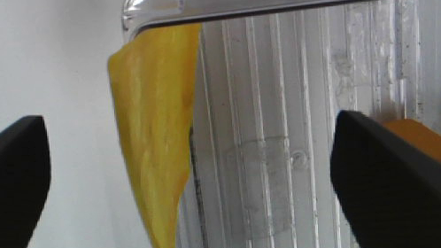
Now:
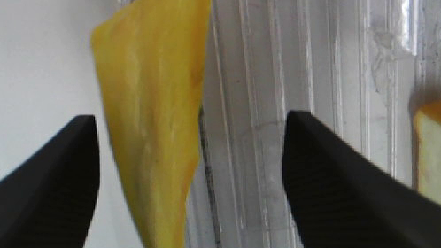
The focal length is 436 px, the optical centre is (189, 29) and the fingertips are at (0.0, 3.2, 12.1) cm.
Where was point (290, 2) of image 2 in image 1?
[265, 37]
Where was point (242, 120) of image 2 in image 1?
[226, 139]
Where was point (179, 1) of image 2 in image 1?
[173, 36]
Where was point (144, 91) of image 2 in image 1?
[144, 109]
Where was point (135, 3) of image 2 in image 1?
[138, 38]
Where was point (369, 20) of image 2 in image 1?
[331, 53]
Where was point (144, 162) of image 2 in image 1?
[144, 163]
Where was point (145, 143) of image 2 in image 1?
[145, 149]
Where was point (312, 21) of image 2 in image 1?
[283, 53]
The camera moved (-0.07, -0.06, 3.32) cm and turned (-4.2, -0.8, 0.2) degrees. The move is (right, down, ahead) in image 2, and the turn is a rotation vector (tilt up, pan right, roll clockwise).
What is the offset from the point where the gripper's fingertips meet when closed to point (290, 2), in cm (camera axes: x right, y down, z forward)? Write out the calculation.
In image 1: (265, 37)
Lens distortion: small
Without the rotation = (265, 37) rotated by (4.2, 0.8, -0.2) degrees = (271, 5)
Parallax in x = 271 - 290 = -19 px
Pixels from centre = 271 - 189 = 82 px
Depth = (focal length * move right - pixels from centre * move ahead) / parallax = (436 * (-0.07) - 82 * 3.32) / (-19) = (-30.52 - 272.24) / (-19) = -302.76 / (-19) = 15.9 cm
Right of the camera = (x - centre x) * depth / focal length = (290 - 189) * 15.9 / 436 = 3.7 cm
Down from the camera = (y - centre y) * depth / focal length = (2 - 29) * 15.9 / 436 = -1.0 cm
Offset = (right, down, depth) - fingertips = (3.7, -1.0, 15.9) - (0.0, 3.2, 12.1) = (3.7, -4.2, 3.8) cm
Between the fingers? no
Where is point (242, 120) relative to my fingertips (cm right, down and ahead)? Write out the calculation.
In image 1: (226, 139)
Lens distortion: small, but the point shifts too little to triangulate reliably
Depth ≈ 18.2 cm
Right of the camera = (x - centre x) * depth / focal length = (242 - 189) * 18.2 / 436 = 2.2 cm
Down from the camera = (y - centre y) * depth / focal length = (120 - 29) * 18.2 / 436 = 3.8 cm
Offset = (right, down, depth) - fingertips = (2.2, 3.8, 18.2) - (0.0, 3.2, 12.1) = (2.2, 0.6, 6.1) cm
Between the fingers? no
